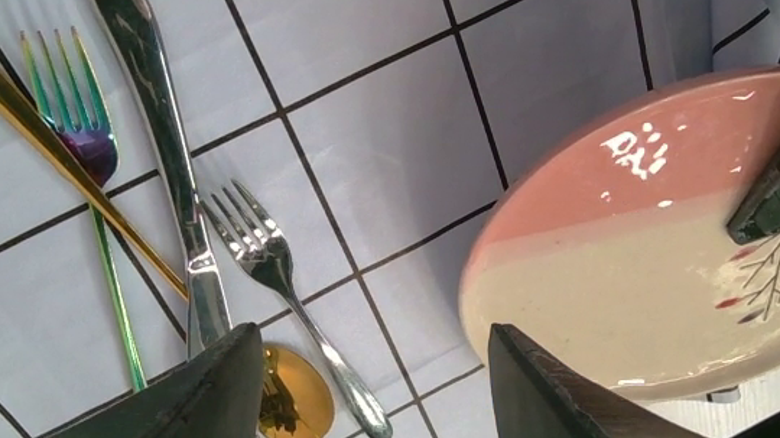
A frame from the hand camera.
1. Find: distance between gripper tips and the silver fork at (257,243). (in cm)
13.7
2. Before grasping the iridescent fork at (78,122), does the gripper need to go left? (Y/N)
Y
3. Forward distance along the approach axis, fingertips to the plate at (669,310) in cm?
9.3
4. How much left-right adjustment before the fingers are lined up with the plate at (669,310) in cm?
right 14.4
5. Could you tell me how far to the left or right the silver knife is from the fingers in cm?
left 9.1
6. Exercise: find the lateral displacement from the fingertips to the gold utensil at (295,404). (in cm)
left 3.8
